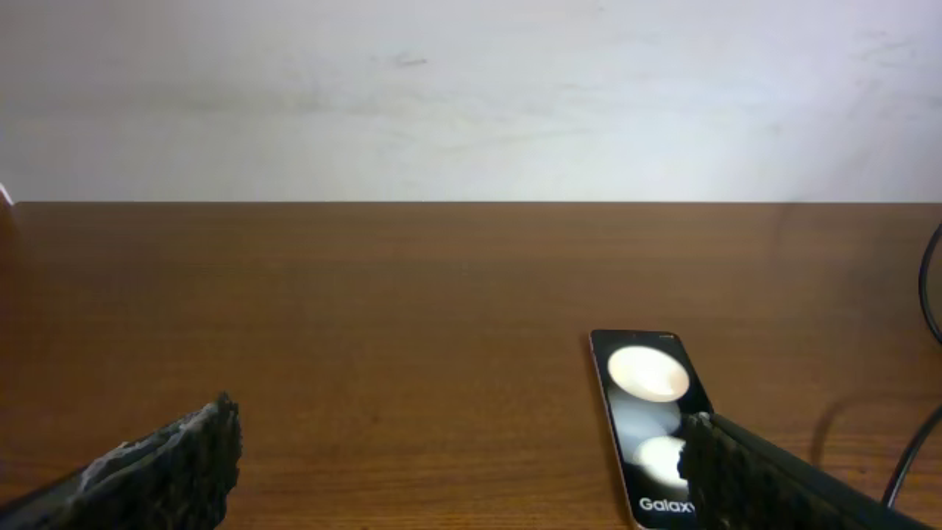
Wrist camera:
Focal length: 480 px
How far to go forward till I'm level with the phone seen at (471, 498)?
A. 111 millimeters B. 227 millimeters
A. 111 millimeters
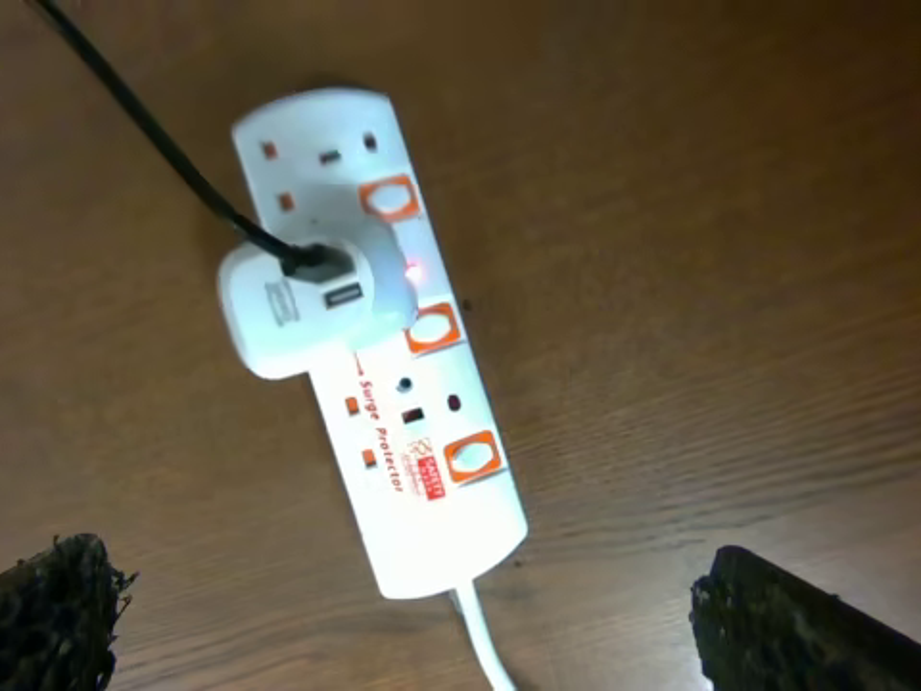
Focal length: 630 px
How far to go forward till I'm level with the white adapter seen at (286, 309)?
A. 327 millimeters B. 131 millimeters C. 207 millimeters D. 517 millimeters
B. 131 millimeters
